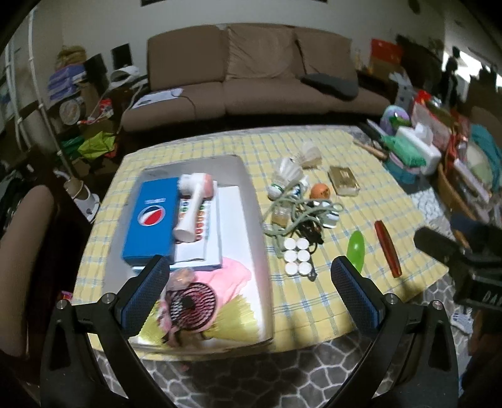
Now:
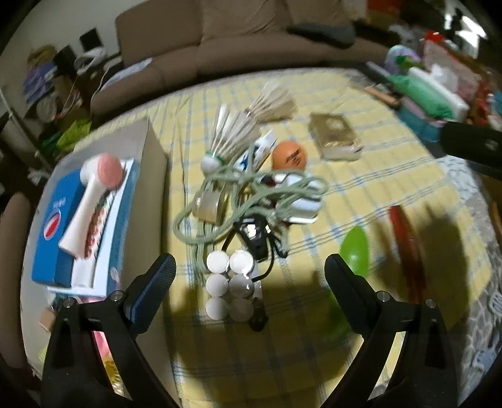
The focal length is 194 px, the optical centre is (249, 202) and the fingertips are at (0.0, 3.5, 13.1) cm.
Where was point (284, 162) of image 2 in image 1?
[319, 194]
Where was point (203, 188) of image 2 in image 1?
[274, 205]
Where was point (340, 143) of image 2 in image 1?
[347, 186]
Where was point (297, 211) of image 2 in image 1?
[327, 220]
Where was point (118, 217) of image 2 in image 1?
[217, 217]
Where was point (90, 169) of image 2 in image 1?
[194, 181]
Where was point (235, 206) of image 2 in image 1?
[294, 216]
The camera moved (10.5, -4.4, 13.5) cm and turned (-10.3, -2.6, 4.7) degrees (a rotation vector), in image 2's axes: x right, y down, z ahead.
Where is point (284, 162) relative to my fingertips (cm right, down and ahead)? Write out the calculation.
In image 1: (319, 194)
Lens distortion: too large to triangulate
Estimated depth ~ 18.7 cm
Right of the camera ~ 3.5 cm
Down from the camera ~ -4.0 cm
Offset = (right, down, depth) - fingertips = (3.5, -4.0, 18.7) - (0.0, 3.5, 13.1) = (3.5, -7.5, 5.6) cm
Between the fingers? no
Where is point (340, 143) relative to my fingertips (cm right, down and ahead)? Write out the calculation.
In image 1: (347, 186)
Lens distortion: too large to triangulate
Estimated depth ~ 20.0 cm
Right of the camera ~ 10.6 cm
Down from the camera ~ -6.8 cm
Offset = (right, down, depth) - fingertips = (10.6, -6.8, 20.0) - (0.0, 3.5, 13.1) = (10.6, -10.3, 6.9) cm
Between the fingers? no
